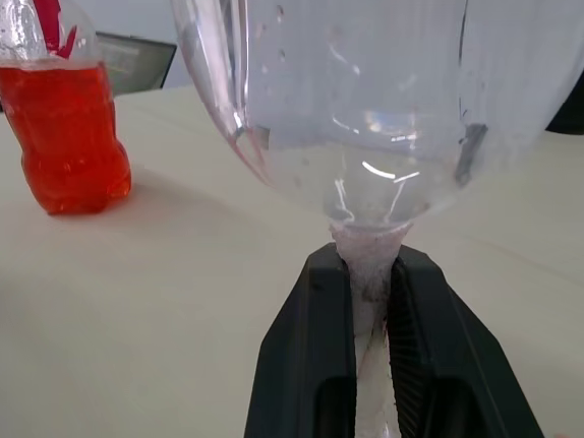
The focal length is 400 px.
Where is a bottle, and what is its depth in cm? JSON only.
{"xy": [55, 89], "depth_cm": 23.1}
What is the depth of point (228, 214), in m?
0.268
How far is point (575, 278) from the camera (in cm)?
21.4
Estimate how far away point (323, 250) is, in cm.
8.5
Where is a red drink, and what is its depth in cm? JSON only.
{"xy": [59, 109], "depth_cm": 23.6}
